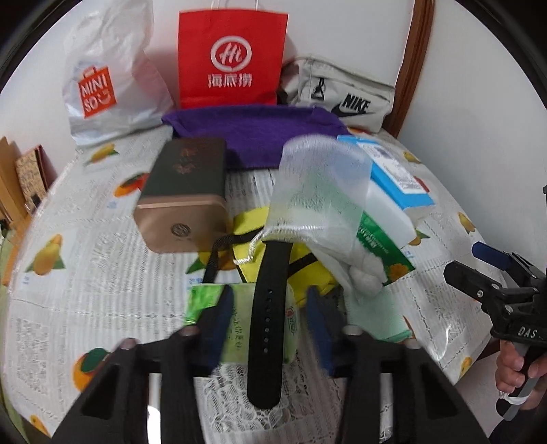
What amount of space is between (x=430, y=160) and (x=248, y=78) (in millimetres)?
638

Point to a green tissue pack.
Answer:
[236, 324]

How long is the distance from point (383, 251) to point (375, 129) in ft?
1.745

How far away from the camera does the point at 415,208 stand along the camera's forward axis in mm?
209

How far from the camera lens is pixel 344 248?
0.158 meters

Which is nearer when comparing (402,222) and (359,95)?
(402,222)

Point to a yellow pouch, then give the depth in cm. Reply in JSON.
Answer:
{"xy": [249, 225], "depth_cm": 19.6}

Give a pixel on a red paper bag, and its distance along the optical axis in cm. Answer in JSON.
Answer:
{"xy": [232, 58], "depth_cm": 31.7}

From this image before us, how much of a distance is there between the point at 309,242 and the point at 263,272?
1.74 inches

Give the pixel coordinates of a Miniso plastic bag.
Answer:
[102, 79]

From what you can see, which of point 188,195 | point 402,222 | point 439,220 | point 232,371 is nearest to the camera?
point 232,371

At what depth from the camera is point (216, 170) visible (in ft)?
0.589

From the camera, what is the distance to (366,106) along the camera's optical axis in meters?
0.441

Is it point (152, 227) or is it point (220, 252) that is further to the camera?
point (220, 252)

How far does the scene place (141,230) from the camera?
0.160m

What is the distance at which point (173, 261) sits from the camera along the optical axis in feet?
0.607

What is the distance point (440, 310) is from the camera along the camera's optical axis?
0.590ft

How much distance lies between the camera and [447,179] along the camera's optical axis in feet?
1.614

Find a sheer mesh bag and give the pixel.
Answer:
[318, 184]

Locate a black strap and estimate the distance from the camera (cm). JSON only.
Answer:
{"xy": [266, 321], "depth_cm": 11.9}

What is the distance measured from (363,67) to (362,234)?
673 mm

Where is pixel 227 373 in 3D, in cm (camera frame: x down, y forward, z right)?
(10.3, 13.3, -3.2)

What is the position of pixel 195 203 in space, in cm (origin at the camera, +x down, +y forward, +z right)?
(-2.6, 15.2, -5.7)
